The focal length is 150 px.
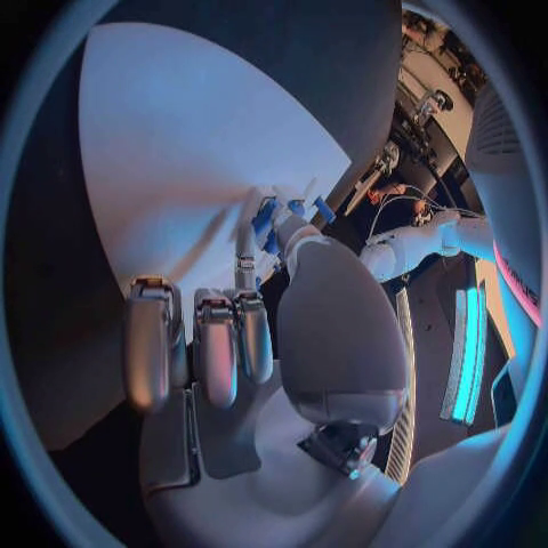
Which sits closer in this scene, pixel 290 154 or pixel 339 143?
pixel 290 154

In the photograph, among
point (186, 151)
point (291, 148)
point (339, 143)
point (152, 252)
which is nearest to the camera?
point (186, 151)

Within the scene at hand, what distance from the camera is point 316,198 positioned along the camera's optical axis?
266mm

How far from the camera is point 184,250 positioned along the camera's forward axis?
0.384 feet

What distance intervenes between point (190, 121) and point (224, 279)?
182 millimetres

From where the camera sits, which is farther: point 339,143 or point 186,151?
point 339,143

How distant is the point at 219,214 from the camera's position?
0.121 metres

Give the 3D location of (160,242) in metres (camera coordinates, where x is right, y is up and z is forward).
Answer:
(-0.078, 0.018, 0.091)

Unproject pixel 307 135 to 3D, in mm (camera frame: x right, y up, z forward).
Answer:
(36, 109, 125)

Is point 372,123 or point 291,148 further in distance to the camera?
point 372,123

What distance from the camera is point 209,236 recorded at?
0.431 feet

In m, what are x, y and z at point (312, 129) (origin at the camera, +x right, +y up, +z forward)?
(0.041, 0.114, 0.123)

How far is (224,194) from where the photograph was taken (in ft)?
0.360

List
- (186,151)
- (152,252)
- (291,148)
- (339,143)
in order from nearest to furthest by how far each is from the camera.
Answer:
(186,151) < (152,252) < (291,148) < (339,143)

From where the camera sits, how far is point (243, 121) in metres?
0.076

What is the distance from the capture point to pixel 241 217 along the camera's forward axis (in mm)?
148

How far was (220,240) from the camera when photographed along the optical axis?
0.490 ft

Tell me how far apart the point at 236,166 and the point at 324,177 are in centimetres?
19.3

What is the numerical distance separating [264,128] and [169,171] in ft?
0.221

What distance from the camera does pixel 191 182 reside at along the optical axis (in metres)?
0.081

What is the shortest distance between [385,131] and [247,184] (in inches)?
19.94

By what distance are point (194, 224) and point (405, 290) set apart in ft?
11.090

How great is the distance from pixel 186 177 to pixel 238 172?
40 millimetres
